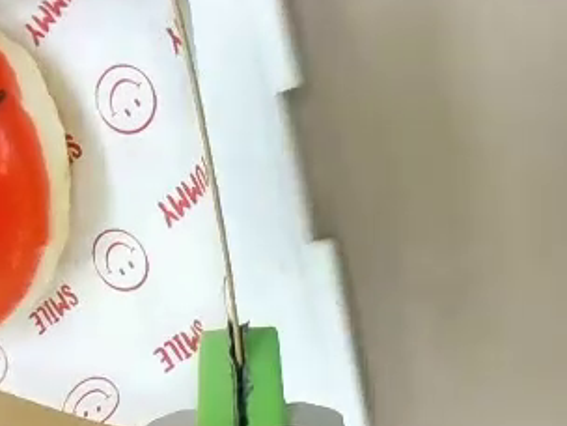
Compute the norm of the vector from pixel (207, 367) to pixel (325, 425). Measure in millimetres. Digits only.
29
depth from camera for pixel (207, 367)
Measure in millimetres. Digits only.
133
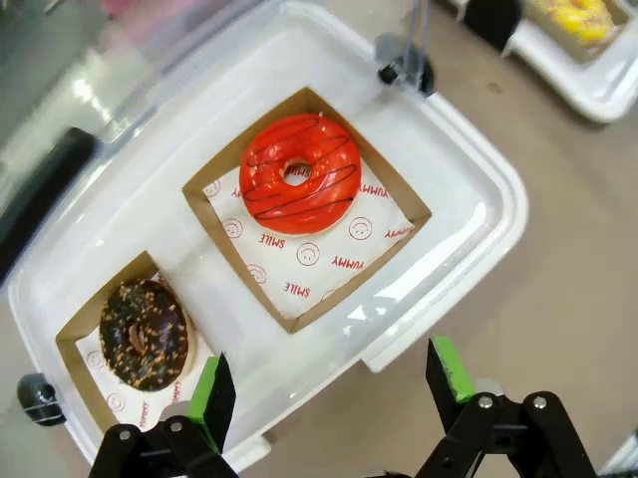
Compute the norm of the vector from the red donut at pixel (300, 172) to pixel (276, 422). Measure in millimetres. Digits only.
191
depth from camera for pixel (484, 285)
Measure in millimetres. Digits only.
261
